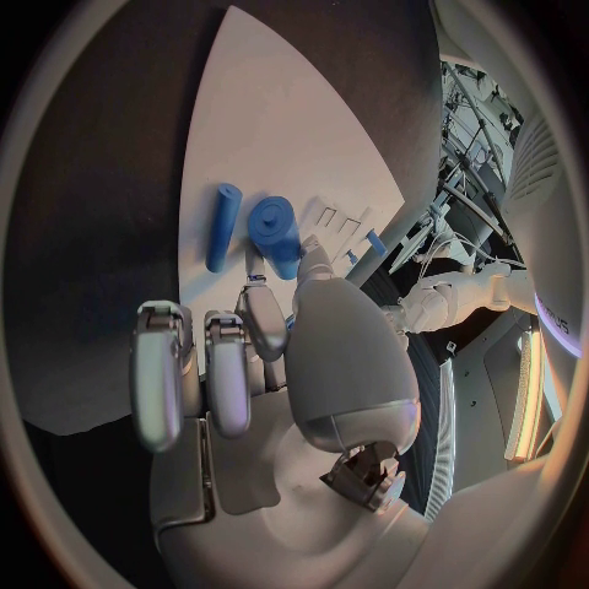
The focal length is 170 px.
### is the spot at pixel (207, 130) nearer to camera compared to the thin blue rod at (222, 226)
Yes.

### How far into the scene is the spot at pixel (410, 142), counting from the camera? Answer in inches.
Roughly 6.1in.

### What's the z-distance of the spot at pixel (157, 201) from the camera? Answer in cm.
Roughly 6.8cm.

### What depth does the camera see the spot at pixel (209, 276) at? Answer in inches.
Roughly 5.1in.

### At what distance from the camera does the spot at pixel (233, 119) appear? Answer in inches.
Roughly 2.4in.

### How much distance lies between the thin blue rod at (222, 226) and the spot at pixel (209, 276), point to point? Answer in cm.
Roughly 5.7cm.

